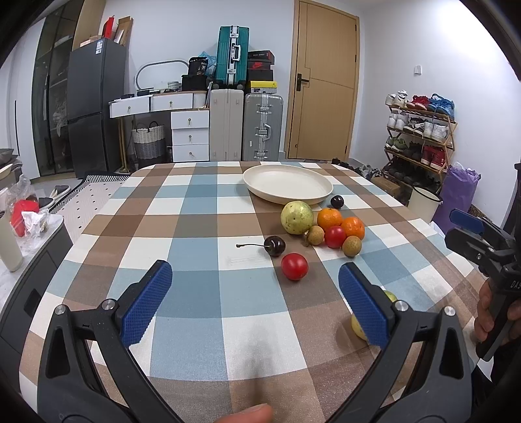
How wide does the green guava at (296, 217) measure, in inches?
The green guava at (296, 217) has a width of 2 inches.
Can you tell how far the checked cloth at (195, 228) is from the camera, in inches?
The estimated depth of the checked cloth at (195, 228) from the camera is 12 inches.
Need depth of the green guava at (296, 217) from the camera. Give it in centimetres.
Relative to the camera, the green guava at (296, 217) sits at a depth of 27 centimetres.
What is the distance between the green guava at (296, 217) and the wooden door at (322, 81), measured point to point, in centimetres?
The wooden door at (322, 81) lies at a distance from the green guava at (296, 217) of about 256 centimetres.
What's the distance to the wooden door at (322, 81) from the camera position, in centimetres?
Seen from the camera, the wooden door at (322, 81) lies at a depth of 212 centimetres.
